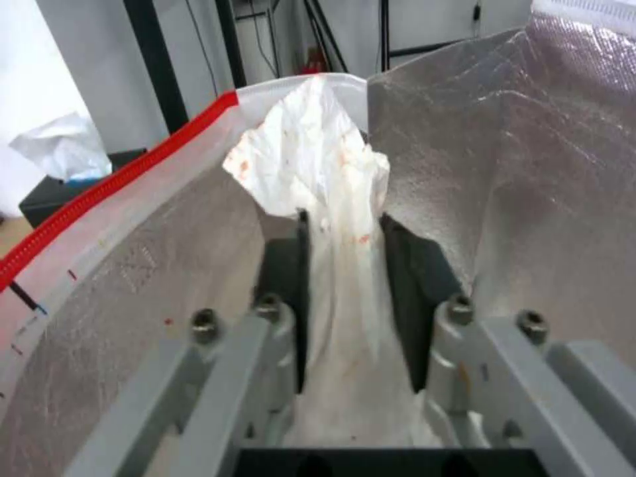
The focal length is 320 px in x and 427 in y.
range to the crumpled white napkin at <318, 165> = 129 mm
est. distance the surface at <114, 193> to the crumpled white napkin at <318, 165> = 121 mm
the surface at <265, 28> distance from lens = 1705 mm
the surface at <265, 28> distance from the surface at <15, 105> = 1288 mm
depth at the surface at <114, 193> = 176 mm
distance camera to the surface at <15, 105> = 632 mm
